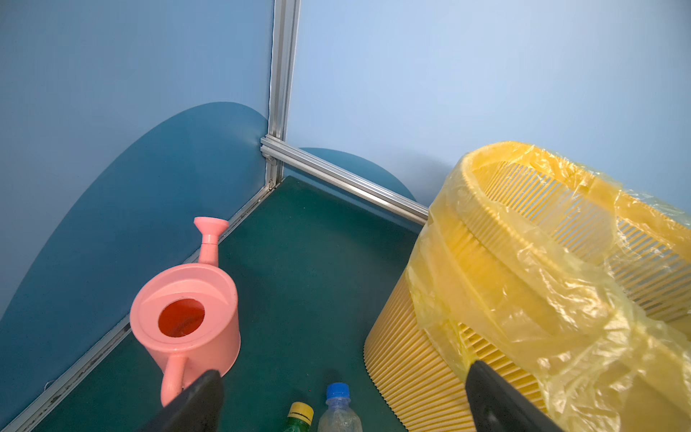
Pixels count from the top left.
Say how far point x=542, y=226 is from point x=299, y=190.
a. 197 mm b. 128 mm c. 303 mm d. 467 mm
d. 467 mm
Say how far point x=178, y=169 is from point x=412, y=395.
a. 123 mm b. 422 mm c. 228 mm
b. 422 mm
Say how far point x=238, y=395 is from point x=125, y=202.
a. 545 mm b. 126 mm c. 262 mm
c. 262 mm
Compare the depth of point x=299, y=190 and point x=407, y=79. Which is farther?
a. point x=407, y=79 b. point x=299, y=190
b. point x=299, y=190
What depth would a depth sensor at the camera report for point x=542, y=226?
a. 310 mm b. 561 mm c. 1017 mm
a. 310 mm
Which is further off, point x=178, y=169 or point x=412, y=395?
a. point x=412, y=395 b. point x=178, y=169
b. point x=178, y=169
